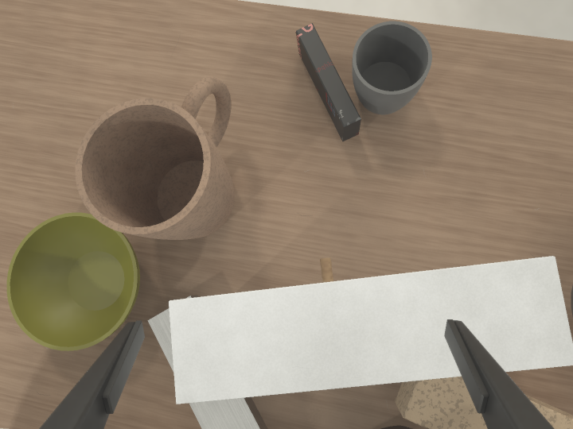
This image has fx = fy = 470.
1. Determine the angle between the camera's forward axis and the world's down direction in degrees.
roughly 10°
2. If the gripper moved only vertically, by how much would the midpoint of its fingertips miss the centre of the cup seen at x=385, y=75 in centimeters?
roughly 16.4 cm
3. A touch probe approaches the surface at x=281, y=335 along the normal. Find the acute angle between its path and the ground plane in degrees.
roughly 90°
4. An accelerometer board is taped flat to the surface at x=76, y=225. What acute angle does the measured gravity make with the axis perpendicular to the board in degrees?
roughly 62°
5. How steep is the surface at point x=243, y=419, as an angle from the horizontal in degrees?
roughly 0°
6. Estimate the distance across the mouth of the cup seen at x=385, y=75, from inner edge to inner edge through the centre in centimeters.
roughly 4.4 cm
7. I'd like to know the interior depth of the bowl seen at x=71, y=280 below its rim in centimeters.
roughly 3.3 cm
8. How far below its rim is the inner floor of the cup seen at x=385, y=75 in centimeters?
roughly 4.3 cm
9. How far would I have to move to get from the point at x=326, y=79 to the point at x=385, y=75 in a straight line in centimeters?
roughly 5.0 cm
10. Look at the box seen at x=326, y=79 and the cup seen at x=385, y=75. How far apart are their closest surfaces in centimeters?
roughly 0.6 cm
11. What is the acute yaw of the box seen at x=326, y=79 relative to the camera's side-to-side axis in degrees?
roughly 66°
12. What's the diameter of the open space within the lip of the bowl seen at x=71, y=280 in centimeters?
roughly 8.5 cm
